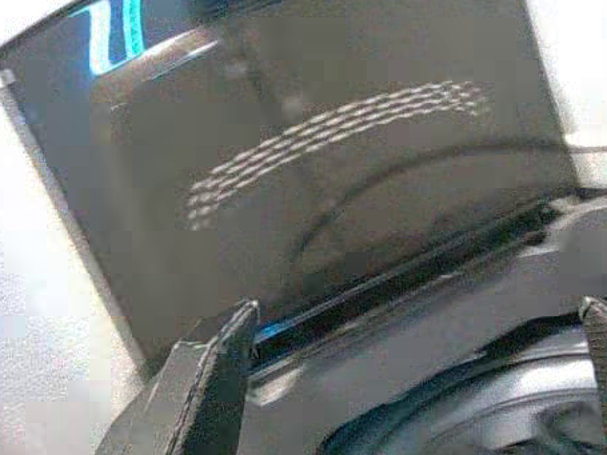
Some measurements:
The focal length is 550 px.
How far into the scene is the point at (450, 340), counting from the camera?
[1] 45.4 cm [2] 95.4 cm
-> [1] 45.4 cm
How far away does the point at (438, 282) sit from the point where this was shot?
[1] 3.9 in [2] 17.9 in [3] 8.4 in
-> [2] 17.9 in
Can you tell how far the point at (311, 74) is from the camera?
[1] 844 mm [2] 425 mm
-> [2] 425 mm
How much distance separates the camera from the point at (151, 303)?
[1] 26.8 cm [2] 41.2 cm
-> [2] 41.2 cm
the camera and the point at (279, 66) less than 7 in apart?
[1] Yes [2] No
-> [2] No
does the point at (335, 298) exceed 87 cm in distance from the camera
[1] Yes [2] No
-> [2] No
